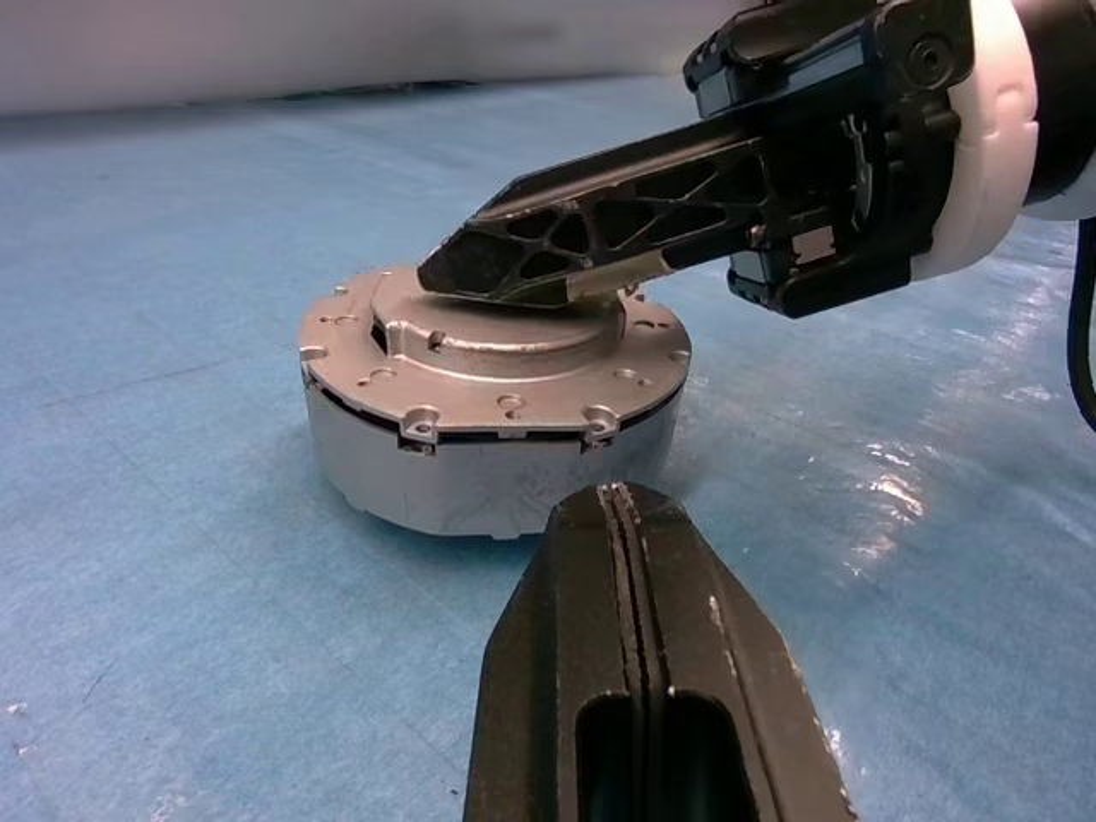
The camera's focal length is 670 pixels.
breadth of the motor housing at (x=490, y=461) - 5.0 centimetres
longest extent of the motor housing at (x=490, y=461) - 8.1 centimetres
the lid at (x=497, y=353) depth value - 13.7 centimetres
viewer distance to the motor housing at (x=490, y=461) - 13.3 centimetres
